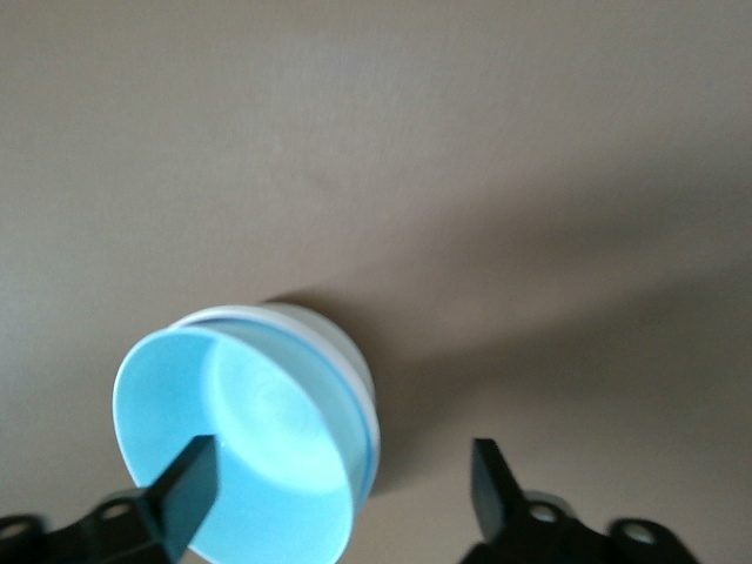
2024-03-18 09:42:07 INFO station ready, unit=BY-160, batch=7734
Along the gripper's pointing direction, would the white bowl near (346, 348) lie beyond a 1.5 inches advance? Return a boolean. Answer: True
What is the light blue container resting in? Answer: It is resting in a white container.
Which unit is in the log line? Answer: BY-160
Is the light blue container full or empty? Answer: empty
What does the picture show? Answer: A light blue cup-like container nested in a white one on a plain greyish surface, with two black gripper fingers at the bottom edge.
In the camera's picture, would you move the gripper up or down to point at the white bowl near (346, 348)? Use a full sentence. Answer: Seen from the hand camera, aiming at the white bowl near (346, 348) calls for a shift up.
